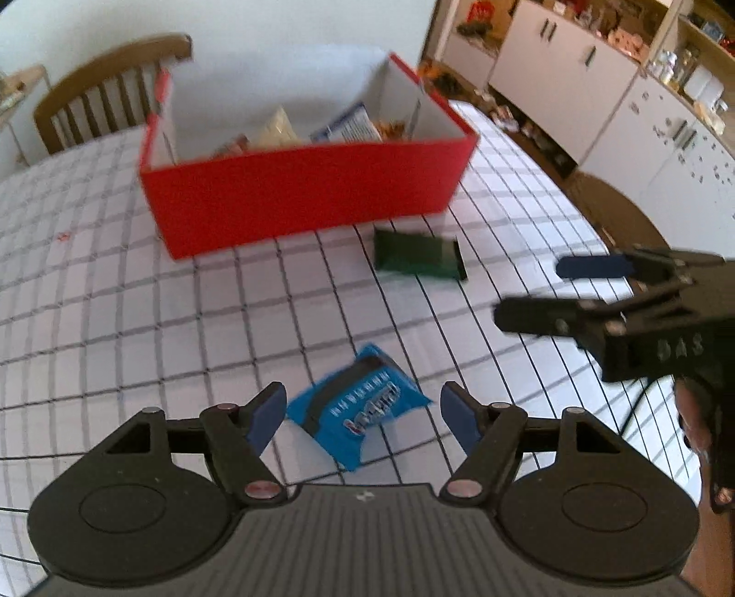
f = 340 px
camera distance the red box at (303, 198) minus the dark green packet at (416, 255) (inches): -1.8
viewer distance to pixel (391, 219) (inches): 13.4
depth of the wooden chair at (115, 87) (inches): 22.5
